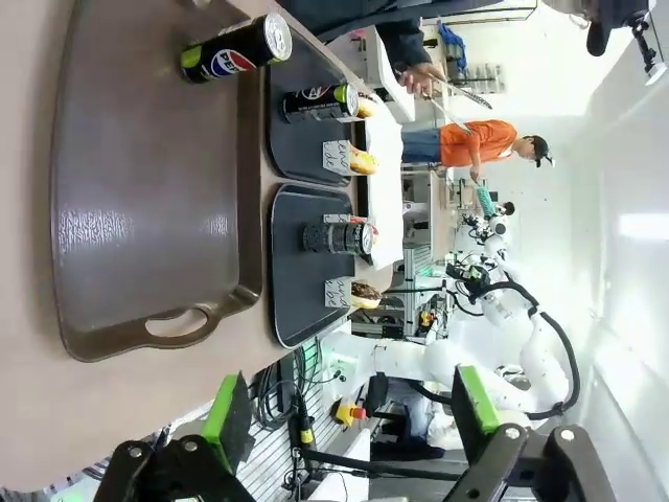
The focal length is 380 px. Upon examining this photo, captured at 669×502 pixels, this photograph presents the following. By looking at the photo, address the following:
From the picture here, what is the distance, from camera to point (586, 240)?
3.541 m

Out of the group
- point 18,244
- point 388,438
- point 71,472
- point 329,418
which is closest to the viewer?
point 18,244

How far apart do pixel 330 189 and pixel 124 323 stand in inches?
19.80

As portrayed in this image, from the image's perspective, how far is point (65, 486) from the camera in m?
0.294

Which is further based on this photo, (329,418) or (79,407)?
(329,418)

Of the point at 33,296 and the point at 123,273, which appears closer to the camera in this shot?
the point at 33,296

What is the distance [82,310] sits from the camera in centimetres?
27.0

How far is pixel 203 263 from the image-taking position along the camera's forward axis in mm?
414

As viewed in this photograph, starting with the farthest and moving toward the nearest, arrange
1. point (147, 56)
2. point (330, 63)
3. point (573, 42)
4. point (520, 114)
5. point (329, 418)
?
point (520, 114) → point (573, 42) → point (329, 418) → point (330, 63) → point (147, 56)

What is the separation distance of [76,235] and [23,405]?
14.9 centimetres

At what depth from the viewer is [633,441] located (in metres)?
2.063

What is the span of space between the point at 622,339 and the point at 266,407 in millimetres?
3343

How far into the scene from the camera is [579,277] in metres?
3.686

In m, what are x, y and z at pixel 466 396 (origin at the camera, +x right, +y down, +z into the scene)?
(0.042, 0.045, 0.111)

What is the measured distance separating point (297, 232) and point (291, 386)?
17.52 inches

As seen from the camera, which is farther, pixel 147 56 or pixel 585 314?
pixel 585 314

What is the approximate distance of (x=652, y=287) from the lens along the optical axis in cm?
228.8

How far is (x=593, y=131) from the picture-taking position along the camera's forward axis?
11.050 feet

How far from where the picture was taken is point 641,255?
2498 mm

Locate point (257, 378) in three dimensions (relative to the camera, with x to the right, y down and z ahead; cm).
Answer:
(-16.4, 26.0, 77.2)

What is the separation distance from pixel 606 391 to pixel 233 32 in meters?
3.851

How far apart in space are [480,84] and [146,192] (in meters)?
4.283

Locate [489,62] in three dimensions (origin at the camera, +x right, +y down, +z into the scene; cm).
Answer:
(172.0, -214.7, 357.4)
